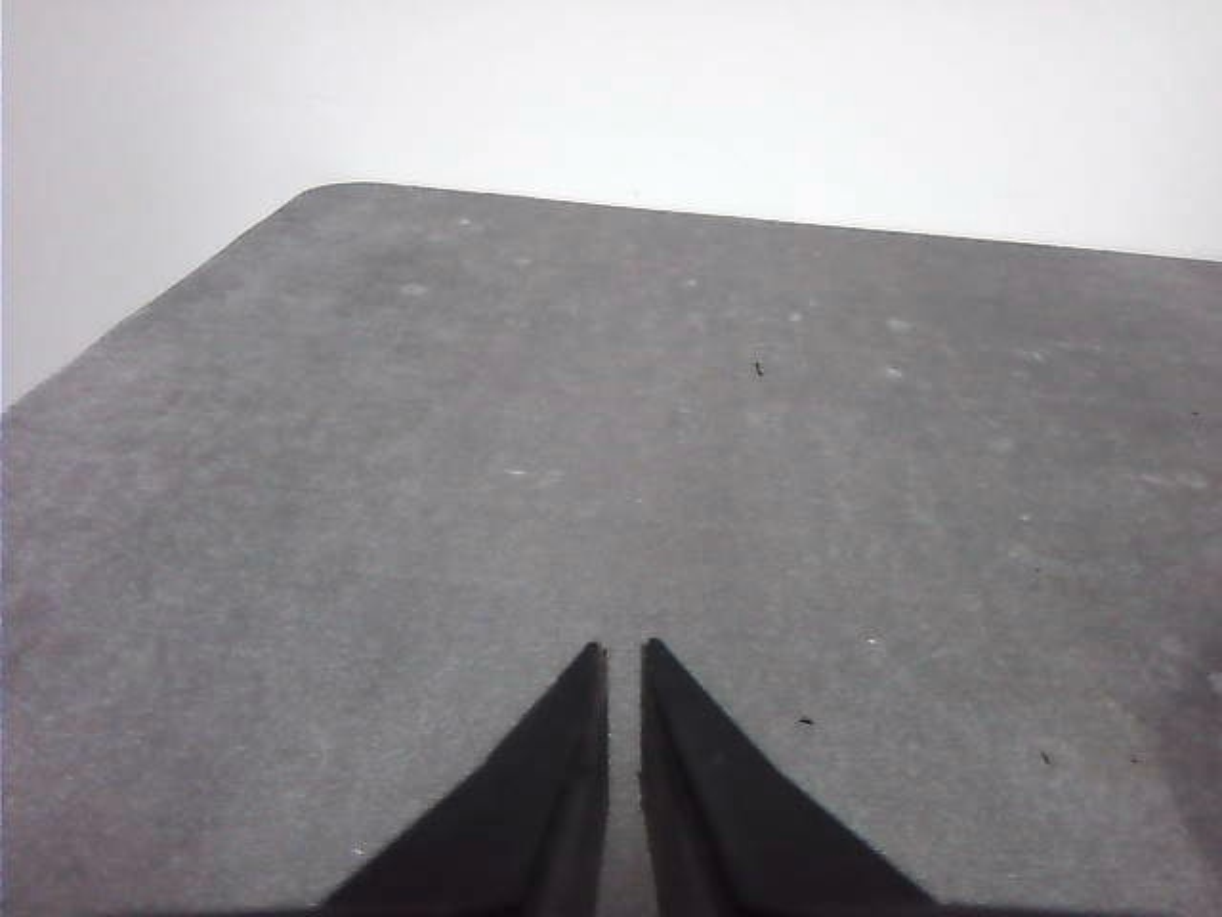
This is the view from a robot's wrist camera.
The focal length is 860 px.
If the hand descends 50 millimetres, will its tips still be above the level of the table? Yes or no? yes
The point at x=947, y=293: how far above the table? 0 millimetres
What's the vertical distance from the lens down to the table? 210 millimetres
